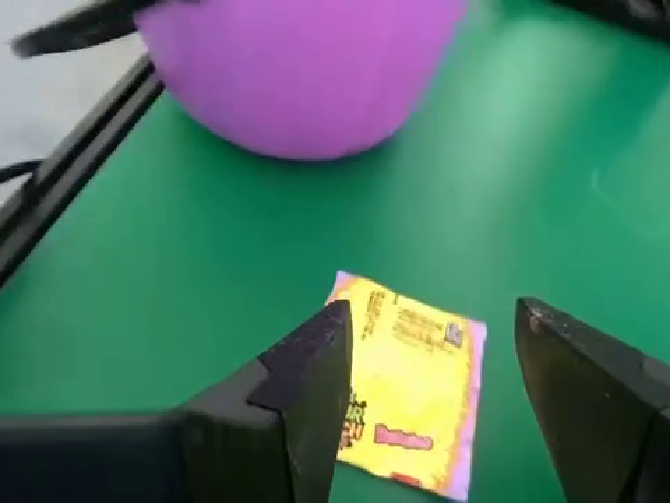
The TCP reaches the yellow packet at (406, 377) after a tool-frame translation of 3 mm left, 68 mm down and 72 mm forward.
